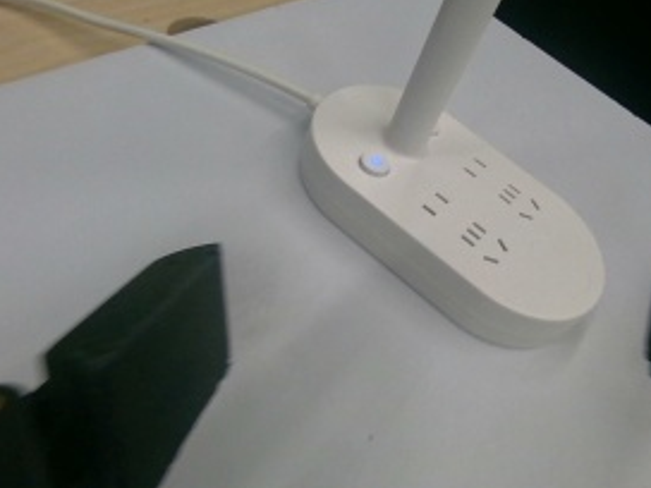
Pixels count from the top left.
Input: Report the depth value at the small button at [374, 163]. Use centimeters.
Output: approximately 26.0 cm
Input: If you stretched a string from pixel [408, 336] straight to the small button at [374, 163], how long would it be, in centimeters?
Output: approximately 8.6 cm
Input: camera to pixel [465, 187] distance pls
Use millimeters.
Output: approximately 269 mm
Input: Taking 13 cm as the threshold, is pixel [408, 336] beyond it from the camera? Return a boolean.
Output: true
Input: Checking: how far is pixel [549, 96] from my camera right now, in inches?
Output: approximately 16.1 in
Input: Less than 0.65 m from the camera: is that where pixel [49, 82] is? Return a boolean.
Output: true
